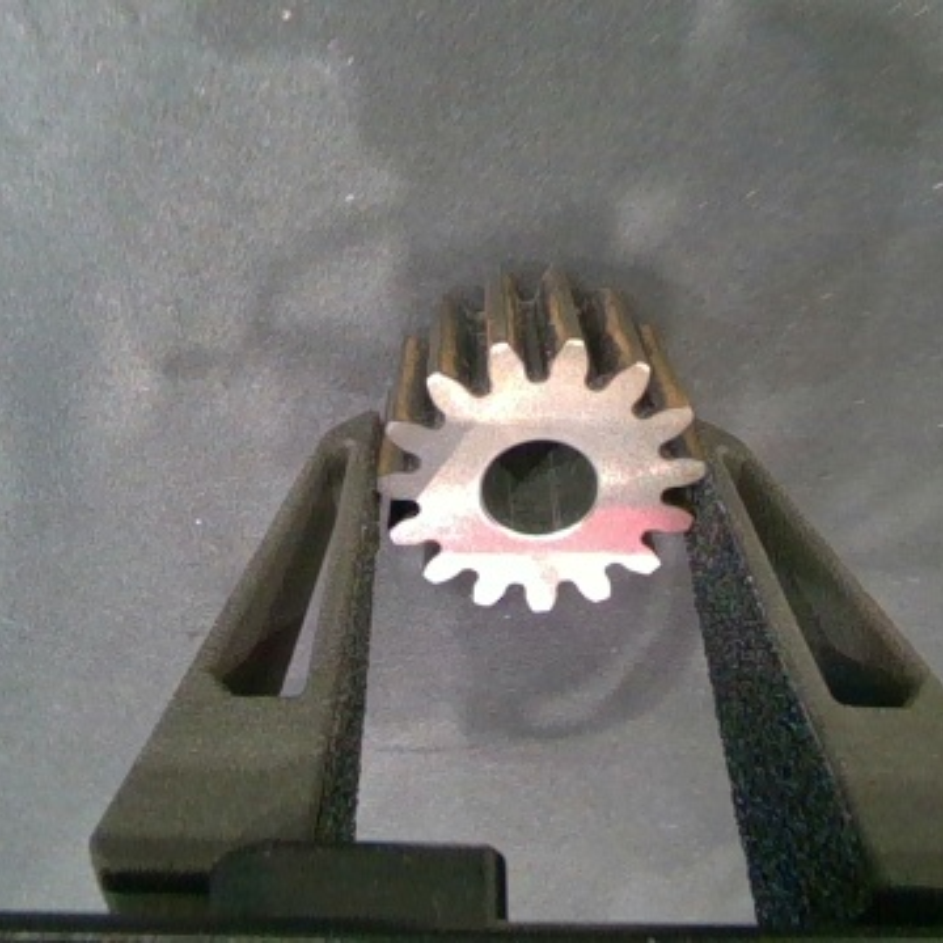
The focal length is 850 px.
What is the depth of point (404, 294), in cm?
12.4
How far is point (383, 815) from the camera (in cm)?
19.1
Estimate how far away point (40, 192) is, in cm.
11.6
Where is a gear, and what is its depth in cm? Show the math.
Location: (540, 409)
Edges: (380, 474), (690, 409)
Apparent size = sqrt((690 - 380)^2 + (474 - 409)^2) = 317 px
Physical size ≈ 4.0 cm
Depth = focal length * physical size / apparent size = 850 * 4.0 / 317 = 10.7 cm
